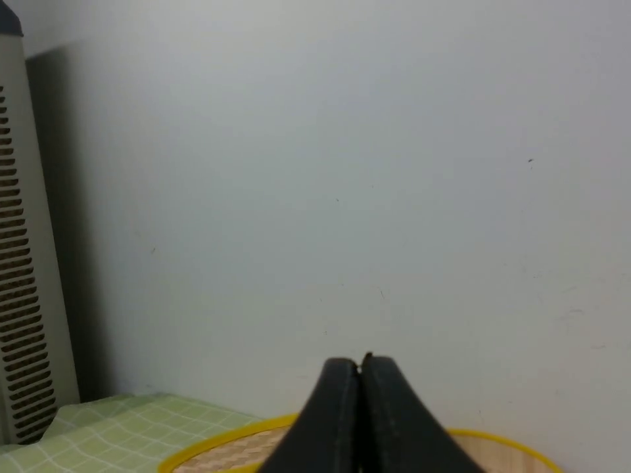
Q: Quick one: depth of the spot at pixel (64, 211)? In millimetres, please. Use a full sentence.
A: The spot at pixel (64, 211) sits 1281 mm from the camera.
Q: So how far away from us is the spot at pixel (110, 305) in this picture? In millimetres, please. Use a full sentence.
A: From the viewpoint of this photo, the spot at pixel (110, 305) is 1241 mm away.
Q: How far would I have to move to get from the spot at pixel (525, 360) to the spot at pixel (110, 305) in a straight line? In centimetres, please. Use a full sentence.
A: A straight line from the spot at pixel (525, 360) to the spot at pixel (110, 305) would be 87 cm long.
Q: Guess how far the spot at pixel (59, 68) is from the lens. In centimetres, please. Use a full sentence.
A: The spot at pixel (59, 68) lies at roughly 120 cm from the camera.
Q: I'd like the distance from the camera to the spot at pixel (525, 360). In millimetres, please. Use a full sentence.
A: Looking through the camera, the spot at pixel (525, 360) is about 683 mm away.
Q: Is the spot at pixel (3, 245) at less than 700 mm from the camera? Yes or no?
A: no
